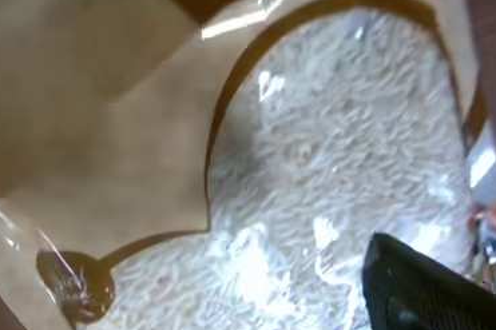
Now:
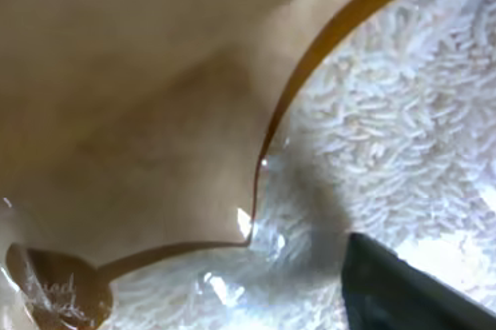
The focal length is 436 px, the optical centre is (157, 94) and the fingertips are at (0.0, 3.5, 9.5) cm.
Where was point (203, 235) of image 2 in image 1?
[173, 226]
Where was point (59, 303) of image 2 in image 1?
[76, 294]
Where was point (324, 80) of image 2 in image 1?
[245, 102]
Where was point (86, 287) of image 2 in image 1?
[93, 277]
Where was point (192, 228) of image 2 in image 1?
[164, 221]
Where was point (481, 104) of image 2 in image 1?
[382, 103]
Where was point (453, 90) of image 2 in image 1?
[357, 95]
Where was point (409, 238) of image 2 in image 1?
[347, 215]
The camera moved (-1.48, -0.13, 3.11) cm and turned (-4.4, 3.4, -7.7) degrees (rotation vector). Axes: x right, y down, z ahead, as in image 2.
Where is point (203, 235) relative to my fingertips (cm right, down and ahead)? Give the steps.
Same point in image 1: (173, 226)
Lens distortion: small
Corrected for the turn = (173, 226) rotated by (4.4, -3.4, 7.7) degrees = (132, 190)
Disparity in x = 132 - 203 = -71 px
Pixels from centre = 132 - 157 = -25 px
Depth = (focal length * move right - pixels from centre * move ahead) / disparity = (436 * (-1.48) - (-25) * 3.11) / (-71) = (-645.28 - (-77.75)) / (-71) = -567.53 / (-71) = 8.0 cm
Right of the camera = (x - centre x) * depth / focal length = (203 - 157) * 8.0 / 436 = 0.8 cm
Down from the camera = (y - centre y) * depth / focal length = (235 - 94) * 8.0 / 436 = 2.6 cm
Offset = (right, down, depth) - fingertips = (0.8, 2.6, 8.0) - (0.0, 3.5, 9.5) = (0.8, -0.9, -1.5) cm
Would closing now pinch that exact spot? maybe
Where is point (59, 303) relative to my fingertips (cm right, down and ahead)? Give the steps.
Same point in image 1: (76, 294)
Lens distortion: small
Corrected for the turn = (76, 294) rotated by (4.4, -3.4, 7.7) degrees = (28, 243)
Disparity in y = 243 - 303 = -60 px
Pixels from centre = 243 - 94 = 149 px
Depth = (focal length * move down - pixels from centre * move ahead) / disparity = (436 * (-0.13) - 149 * 3.11) / (-60) = (-56.68 - 463.39) / (-60) = -520.07 / (-60) = 8.7 cm
Right of the camera = (x - centre x) * depth / focal length = (59 - 157) * 8.7 / 436 = -2.0 cm
Down from the camera = (y - centre y) * depth / focal length = (303 - 94) * 8.7 / 436 = 4.2 cm
Offset = (right, down, depth) - fingertips = (-2.0, 4.2, 8.7) - (0.0, 3.5, 9.5) = (-2.0, 0.7, -0.8) cm
Would closing now pinch that exact spot? yes
